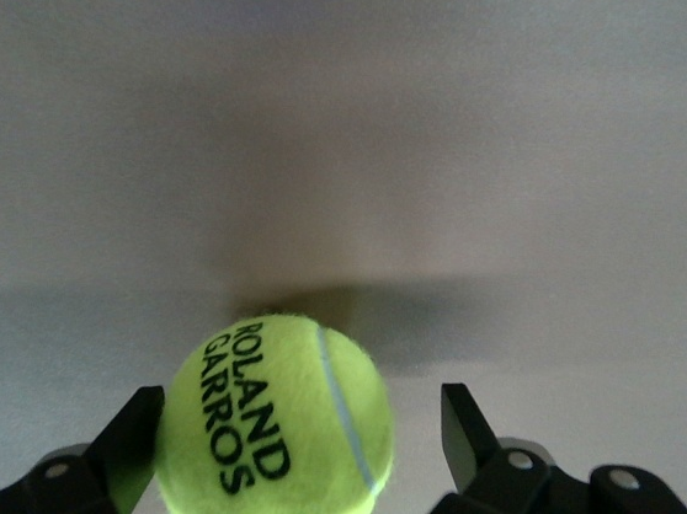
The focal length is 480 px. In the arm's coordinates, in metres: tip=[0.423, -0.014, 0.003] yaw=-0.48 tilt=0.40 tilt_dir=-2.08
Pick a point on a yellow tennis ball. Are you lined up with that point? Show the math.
Yellow tennis ball: at (277, 416)
Spot straight below the gripper: (305, 367)
Error right in the image ≈ -0.003 m
Error up in the image ≈ 0.036 m (measured parallel to the ground, though from here the point appears below the landing spot)
Image right, in the arm's axes = (cos(yaw), sin(yaw)) = (cos(-0.48), sin(-0.48)) = (0.887, -0.462)
Image up, in the arm's axes = (-sin(yaw), cos(yaw)) = (0.462, 0.887)
Move = error right * image right + error up * image up = -0.003 * (0.887, -0.462) + 0.036 * (0.462, 0.887) = (0.014, 0.033) m
New position = tip + move = (0.423, -0.014) + (0.014, 0.033) = (0.437, 0.019) m
Length of the move = sqrt(0.014^2 + 0.033^2) = 0.036 m
Lined up (within 0.02 m)? 0.036 >= 0.02, so no
